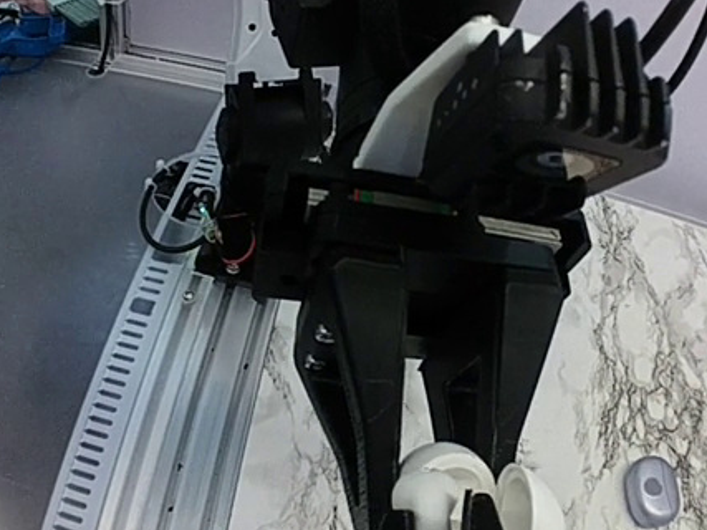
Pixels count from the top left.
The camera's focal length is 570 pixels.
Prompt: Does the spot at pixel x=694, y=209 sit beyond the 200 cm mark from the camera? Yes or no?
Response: No.

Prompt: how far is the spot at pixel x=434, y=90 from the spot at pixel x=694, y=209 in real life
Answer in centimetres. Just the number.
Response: 80

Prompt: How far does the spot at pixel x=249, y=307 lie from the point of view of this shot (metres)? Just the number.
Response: 0.47

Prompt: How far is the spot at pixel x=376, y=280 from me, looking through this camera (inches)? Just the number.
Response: 6

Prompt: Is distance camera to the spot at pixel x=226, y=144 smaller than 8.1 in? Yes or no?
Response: No.

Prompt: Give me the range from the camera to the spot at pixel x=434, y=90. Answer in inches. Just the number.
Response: 5

